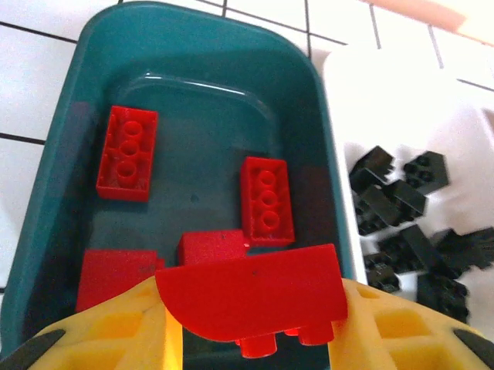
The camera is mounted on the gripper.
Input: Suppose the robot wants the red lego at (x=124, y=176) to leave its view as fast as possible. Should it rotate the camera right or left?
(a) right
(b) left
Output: a
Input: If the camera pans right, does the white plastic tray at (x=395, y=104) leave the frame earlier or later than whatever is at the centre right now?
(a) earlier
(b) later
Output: b
